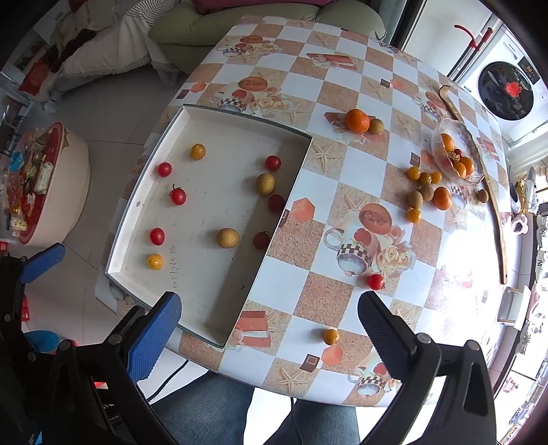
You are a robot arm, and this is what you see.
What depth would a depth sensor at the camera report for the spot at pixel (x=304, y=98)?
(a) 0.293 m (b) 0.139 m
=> a
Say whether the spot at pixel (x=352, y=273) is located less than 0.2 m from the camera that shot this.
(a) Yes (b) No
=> b
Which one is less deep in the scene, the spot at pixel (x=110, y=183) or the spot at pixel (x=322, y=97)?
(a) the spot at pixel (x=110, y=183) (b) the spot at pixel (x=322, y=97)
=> b
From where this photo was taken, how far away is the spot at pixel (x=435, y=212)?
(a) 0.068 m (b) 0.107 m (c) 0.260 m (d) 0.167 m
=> c
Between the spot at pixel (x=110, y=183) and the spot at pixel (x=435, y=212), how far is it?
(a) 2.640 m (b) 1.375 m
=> b
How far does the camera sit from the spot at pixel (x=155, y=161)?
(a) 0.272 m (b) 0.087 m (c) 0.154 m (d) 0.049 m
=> a
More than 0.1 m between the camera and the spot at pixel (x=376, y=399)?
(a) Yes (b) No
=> a
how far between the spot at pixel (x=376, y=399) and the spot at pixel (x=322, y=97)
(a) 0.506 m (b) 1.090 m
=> a
